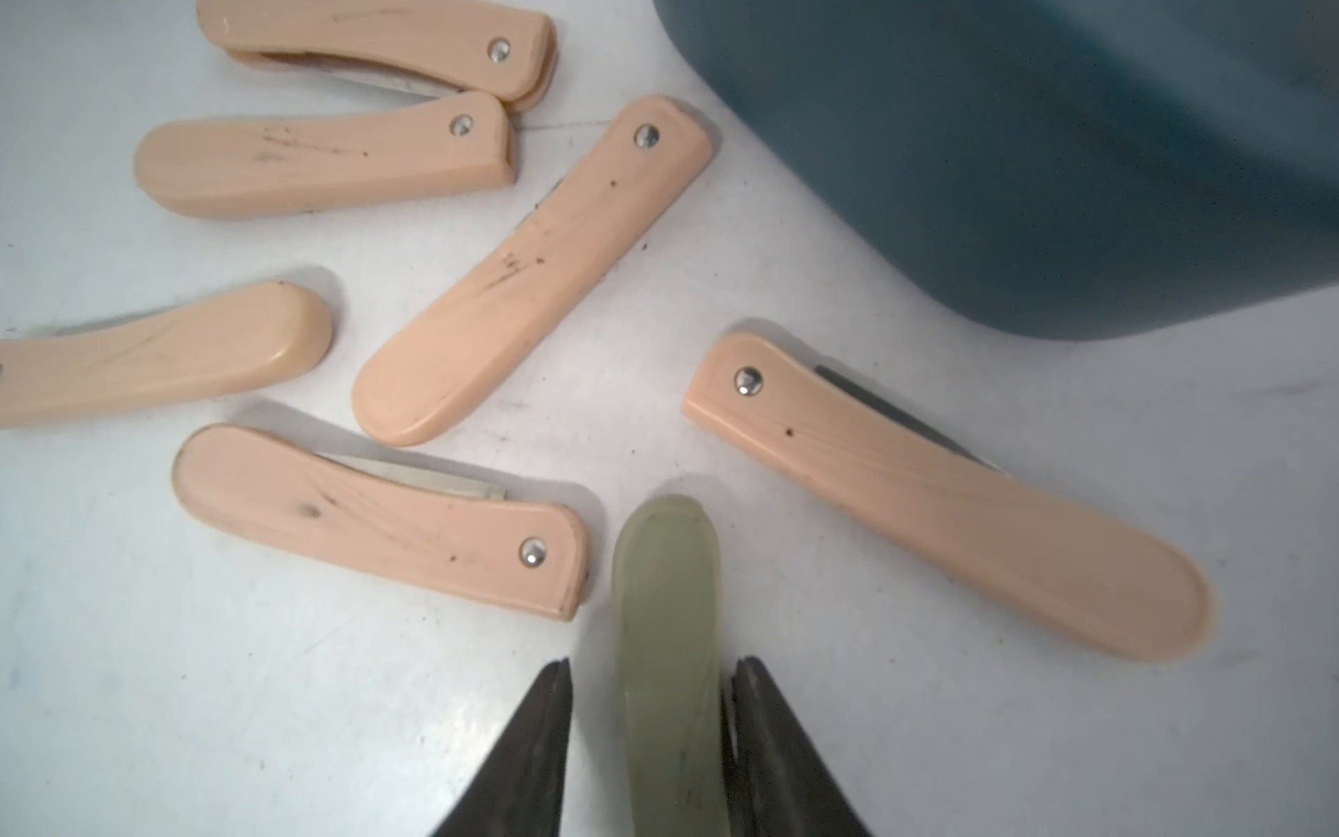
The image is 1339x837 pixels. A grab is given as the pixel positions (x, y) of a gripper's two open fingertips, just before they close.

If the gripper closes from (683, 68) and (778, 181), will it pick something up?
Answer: No

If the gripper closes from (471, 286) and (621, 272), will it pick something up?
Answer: No

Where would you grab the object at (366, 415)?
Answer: [[482, 222], [598, 357]]

